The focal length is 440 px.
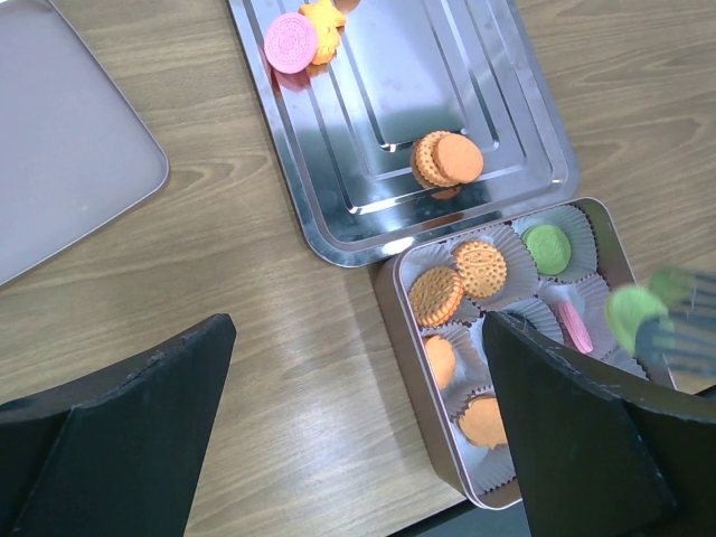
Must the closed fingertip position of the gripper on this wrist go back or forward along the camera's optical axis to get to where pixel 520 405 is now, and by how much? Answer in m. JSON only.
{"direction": "back", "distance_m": 0.033}

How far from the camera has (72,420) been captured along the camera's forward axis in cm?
6.8

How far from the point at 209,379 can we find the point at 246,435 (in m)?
0.208

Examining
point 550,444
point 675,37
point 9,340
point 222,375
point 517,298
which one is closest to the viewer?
point 550,444

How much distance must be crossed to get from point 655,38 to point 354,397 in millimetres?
490

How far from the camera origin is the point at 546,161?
0.406 meters

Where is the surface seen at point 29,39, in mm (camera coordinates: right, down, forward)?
(-242, -169, 316)

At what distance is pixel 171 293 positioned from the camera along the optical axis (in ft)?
1.033

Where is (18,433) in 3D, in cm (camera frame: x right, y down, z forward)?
(-4.6, 2.1, 5.7)

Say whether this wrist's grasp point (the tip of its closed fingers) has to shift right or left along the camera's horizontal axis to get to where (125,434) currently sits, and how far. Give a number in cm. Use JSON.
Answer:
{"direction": "left", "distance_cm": 4.3}

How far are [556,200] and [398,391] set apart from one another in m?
0.222

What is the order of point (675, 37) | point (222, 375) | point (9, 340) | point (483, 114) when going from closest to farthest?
point (222, 375) < point (9, 340) < point (483, 114) < point (675, 37)

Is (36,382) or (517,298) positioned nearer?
(36,382)

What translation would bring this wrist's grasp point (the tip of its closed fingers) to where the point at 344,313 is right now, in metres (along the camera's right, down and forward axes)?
(-0.012, 0.015, 0.192)

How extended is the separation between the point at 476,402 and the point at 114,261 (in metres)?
0.286

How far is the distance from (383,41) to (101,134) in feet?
0.800

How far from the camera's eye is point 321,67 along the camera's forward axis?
366 millimetres

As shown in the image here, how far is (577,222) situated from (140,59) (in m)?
0.376

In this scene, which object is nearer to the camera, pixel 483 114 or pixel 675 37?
pixel 483 114

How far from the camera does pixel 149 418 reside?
0.302 feet

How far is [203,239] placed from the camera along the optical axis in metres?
0.325

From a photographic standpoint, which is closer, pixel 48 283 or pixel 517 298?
pixel 48 283

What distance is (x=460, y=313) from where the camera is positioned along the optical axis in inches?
12.95

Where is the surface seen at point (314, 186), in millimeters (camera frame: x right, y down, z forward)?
(-37, -69, 349)

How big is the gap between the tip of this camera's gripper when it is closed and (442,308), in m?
0.175

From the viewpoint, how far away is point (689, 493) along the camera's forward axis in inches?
2.37

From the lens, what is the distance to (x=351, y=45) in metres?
0.377
